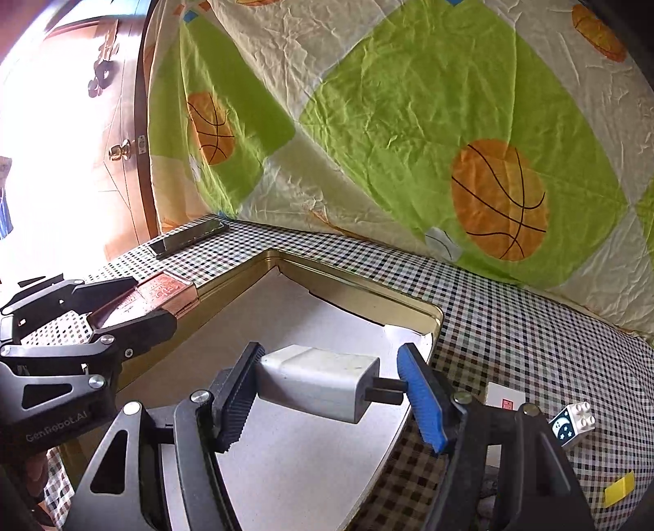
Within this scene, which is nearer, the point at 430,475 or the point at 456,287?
the point at 430,475

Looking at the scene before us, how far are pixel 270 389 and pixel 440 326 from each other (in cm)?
13.6

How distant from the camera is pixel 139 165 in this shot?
0.480 meters

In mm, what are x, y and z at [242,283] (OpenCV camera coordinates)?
(-92, 2, 255)

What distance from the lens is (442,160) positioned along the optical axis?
0.890 ft

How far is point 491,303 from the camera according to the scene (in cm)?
28.6

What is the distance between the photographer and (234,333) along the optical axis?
8.65 inches

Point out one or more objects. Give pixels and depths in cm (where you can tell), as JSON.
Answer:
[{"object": "white plug charger", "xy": [318, 382], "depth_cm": 8.9}, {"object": "tray", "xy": [359, 296], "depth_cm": 24.5}, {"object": "small white card", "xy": [505, 398], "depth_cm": 14.6}, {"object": "toy brick", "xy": [572, 423]}, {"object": "lighter", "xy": [156, 296], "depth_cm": 12.7}]

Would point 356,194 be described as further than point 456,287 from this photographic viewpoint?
Yes

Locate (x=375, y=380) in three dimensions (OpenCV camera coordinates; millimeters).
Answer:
(19, 41, 98)

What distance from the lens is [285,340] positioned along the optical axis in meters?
0.222

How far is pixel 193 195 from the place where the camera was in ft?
1.693

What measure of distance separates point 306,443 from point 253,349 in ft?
0.293

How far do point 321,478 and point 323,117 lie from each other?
406 mm

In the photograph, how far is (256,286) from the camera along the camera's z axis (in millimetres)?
268

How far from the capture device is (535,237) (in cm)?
25.4

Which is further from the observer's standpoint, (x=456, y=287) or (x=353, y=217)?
(x=353, y=217)

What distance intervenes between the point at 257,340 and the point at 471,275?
0.320 meters
